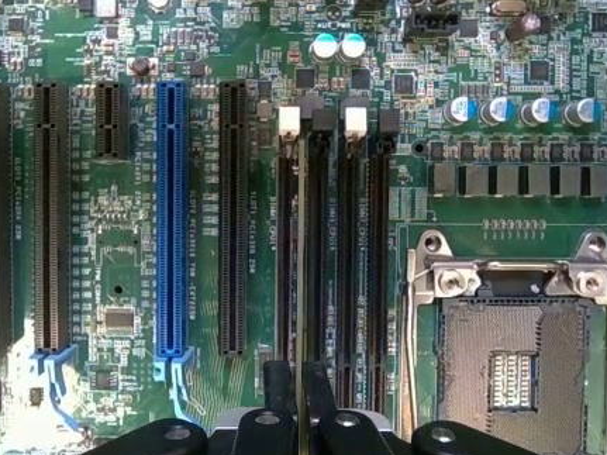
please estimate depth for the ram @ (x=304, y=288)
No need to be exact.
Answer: It's 19 centimeters away.
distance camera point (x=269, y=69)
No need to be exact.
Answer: Looks like 19 centimeters.
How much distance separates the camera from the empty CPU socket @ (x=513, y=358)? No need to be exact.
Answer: Maybe 20 centimeters.
